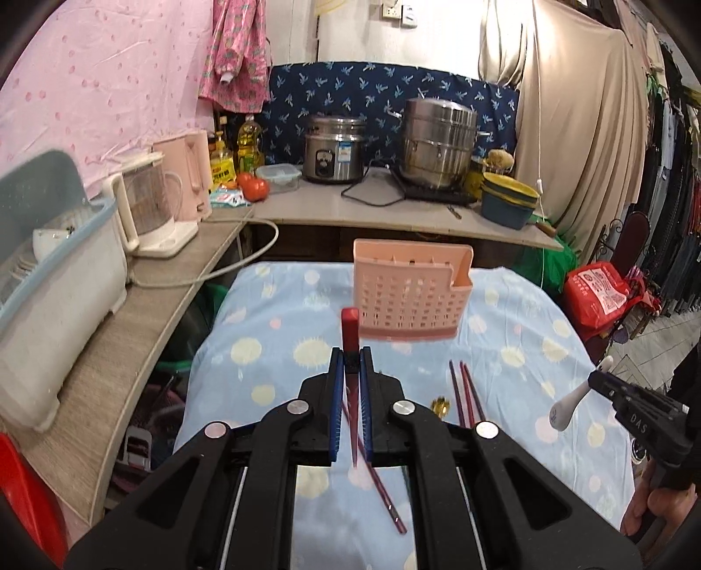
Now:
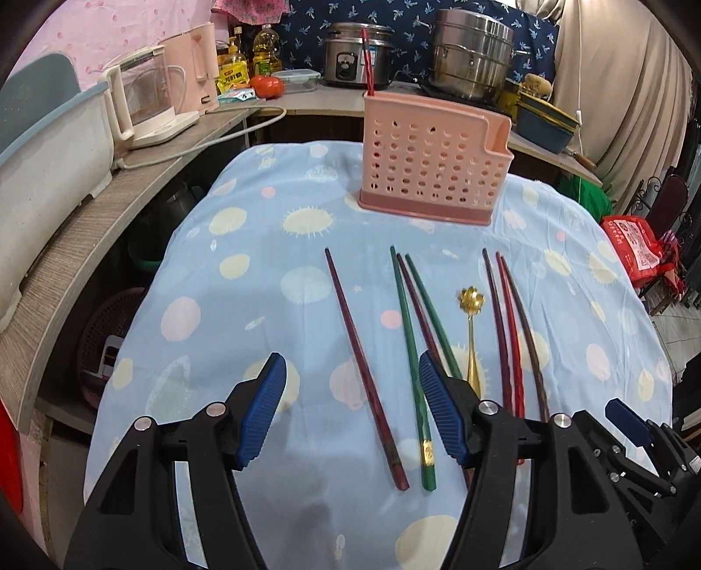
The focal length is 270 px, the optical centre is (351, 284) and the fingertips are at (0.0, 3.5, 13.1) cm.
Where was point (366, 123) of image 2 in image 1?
[355, 276]
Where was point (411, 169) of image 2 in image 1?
[392, 308]
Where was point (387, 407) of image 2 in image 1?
[387, 485]
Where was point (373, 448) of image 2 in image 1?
[381, 511]
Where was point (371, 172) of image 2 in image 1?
[361, 311]
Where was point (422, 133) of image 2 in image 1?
[400, 284]
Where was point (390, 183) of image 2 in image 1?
[375, 319]
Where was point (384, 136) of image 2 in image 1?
[371, 287]
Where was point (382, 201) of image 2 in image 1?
[370, 331]
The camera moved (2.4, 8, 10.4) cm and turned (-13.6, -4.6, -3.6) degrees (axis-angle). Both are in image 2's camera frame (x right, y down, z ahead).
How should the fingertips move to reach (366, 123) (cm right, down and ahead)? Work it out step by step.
Same point in image 1: (355, 276)
Lens distortion: too large to triangulate
Estimated depth ≈ 26.1 cm
Right of the camera ≈ 1.6 cm
Down from the camera ≈ -17.8 cm
Offset = (right, down, depth) − fingertips = (1.6, -17.8, 26.1) − (0.0, 3.5, 13.1) = (1.6, -21.3, 13.0) cm
If I closed now, would that point be between the fingertips? no
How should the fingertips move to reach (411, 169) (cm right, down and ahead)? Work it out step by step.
Same point in image 1: (392, 308)
Lens distortion: too large to triangulate
Estimated depth ≈ 28.8 cm
Right of the camera ≈ 7.0 cm
Down from the camera ≈ -13.4 cm
Offset = (right, down, depth) − fingertips = (7.0, -13.4, 28.8) − (0.0, 3.5, 13.1) = (7.0, -16.9, 15.7) cm
If I closed now, would that point be between the fingertips? no
